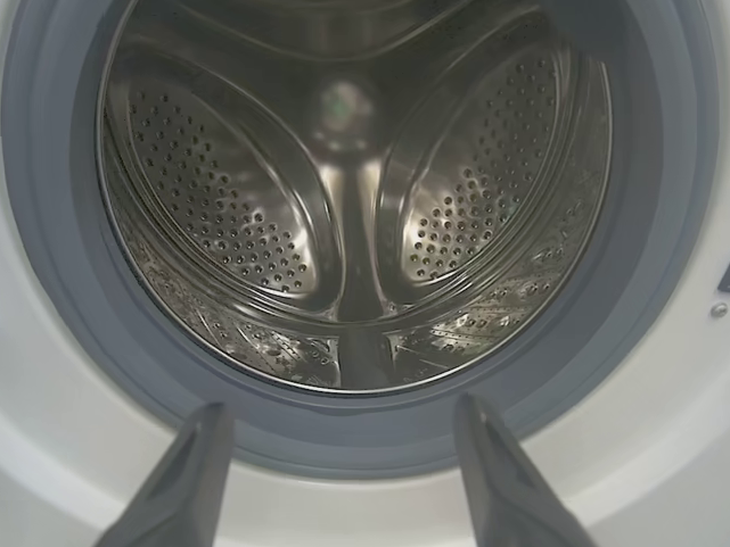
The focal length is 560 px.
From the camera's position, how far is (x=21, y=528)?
336mm

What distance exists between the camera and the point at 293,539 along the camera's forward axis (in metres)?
0.368

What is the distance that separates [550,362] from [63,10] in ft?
0.992

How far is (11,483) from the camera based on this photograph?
1.041 feet

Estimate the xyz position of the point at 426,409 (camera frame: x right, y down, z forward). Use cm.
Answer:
(4.2, 9.2, 36.9)

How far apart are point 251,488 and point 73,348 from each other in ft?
0.460

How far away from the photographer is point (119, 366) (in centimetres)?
30.0

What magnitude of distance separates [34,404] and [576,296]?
328 millimetres

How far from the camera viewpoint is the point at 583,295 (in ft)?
1.112

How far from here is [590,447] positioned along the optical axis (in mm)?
331

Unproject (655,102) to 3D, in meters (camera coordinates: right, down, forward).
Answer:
(0.129, -0.076, 0.261)

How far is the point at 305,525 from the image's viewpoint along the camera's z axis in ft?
1.194

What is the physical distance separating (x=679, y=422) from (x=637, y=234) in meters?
0.119

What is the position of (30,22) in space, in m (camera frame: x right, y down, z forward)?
(-0.132, -0.099, 0.229)

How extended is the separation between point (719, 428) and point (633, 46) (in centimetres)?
21.8

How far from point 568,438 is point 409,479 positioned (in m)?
0.102

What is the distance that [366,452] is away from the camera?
1.098 feet

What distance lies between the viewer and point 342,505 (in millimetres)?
356
